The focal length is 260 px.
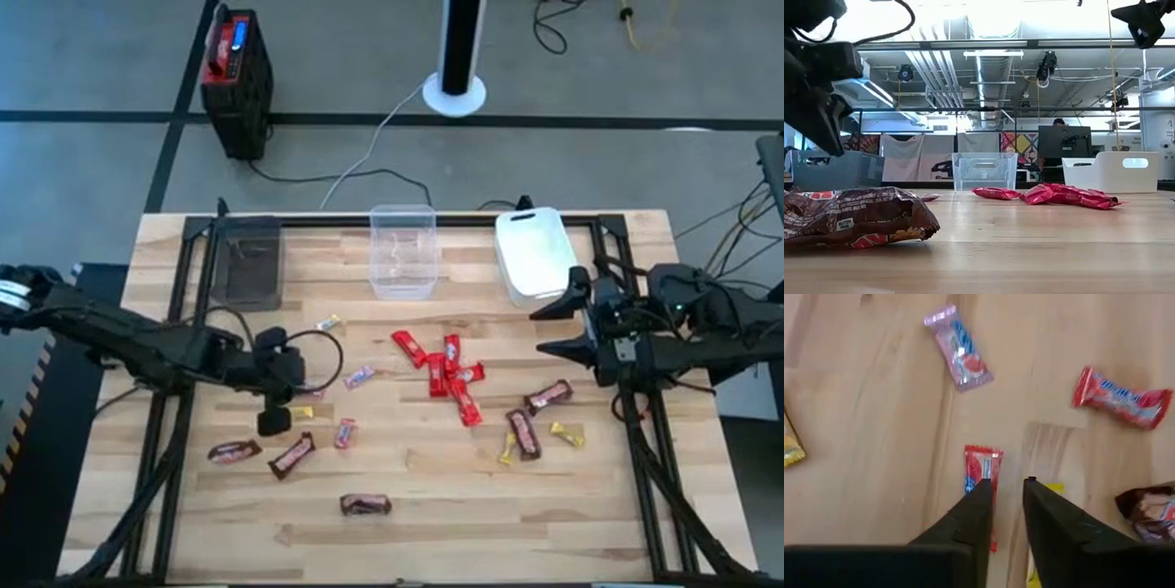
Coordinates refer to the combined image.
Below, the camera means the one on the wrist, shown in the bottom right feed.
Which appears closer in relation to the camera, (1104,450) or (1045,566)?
(1045,566)

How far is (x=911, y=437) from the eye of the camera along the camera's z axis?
177mm

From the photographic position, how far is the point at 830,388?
0.605ft

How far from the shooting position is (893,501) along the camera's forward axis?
16.8cm

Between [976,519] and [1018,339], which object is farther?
[1018,339]

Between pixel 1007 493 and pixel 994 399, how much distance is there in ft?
0.209

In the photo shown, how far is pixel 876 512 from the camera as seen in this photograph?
16.7 cm

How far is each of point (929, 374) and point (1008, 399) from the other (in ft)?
0.191

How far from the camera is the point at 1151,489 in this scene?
152 millimetres

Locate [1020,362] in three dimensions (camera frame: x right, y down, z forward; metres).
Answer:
(0.029, -0.055, 0.187)

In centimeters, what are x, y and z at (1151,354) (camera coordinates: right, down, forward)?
(12.4, -6.2, 18.7)

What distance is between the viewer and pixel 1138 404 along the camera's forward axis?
16.6cm

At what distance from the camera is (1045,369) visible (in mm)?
186

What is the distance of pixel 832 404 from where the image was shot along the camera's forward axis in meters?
0.182

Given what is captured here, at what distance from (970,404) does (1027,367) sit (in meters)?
0.048

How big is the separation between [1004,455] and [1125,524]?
0.088 meters

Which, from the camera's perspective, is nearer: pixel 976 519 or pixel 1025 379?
pixel 976 519
